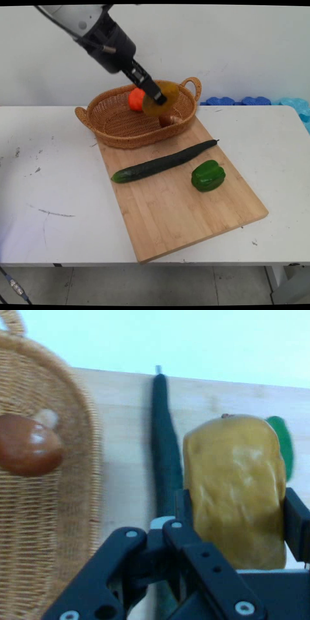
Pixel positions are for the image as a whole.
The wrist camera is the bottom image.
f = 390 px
What's the distance from my viewpoint to the mushroom at (26, 445)? Answer in inches. Format: JSON -> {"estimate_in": 15.1}
What's the distance from my viewpoint to the cucumber at (166, 461)? Answer in inches. Format: JSON -> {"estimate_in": 17.3}
What's the distance from my viewpoint to the board at (126, 439)? Answer in inches. Format: JSON -> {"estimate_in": 18.4}
